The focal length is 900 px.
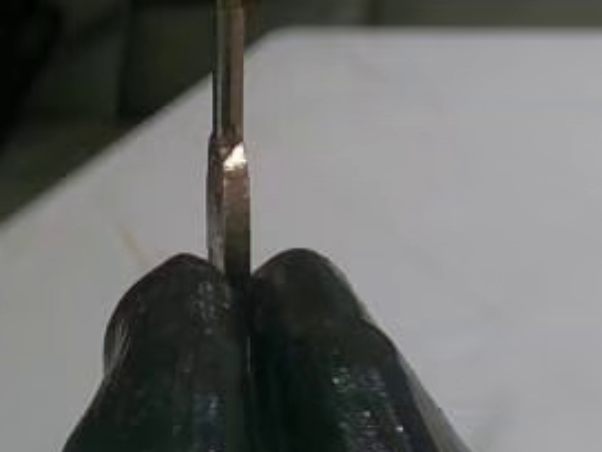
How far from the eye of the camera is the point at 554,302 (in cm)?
37.9

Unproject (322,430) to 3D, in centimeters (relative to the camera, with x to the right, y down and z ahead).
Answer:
(0.1, 1.5, 6.7)

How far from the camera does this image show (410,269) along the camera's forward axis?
0.413 m

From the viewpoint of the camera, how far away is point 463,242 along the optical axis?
43.0cm

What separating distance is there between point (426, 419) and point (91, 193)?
481 mm

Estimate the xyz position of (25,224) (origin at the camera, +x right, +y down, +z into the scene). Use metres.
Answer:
(-0.158, -0.001, 0.502)

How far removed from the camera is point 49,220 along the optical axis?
504 millimetres

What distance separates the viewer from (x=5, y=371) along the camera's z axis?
373mm

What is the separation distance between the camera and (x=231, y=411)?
68 millimetres

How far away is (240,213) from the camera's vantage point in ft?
0.341

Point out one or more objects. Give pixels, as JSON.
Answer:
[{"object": "key", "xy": [231, 49]}]

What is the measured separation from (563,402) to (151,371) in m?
0.279

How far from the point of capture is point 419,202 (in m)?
0.470
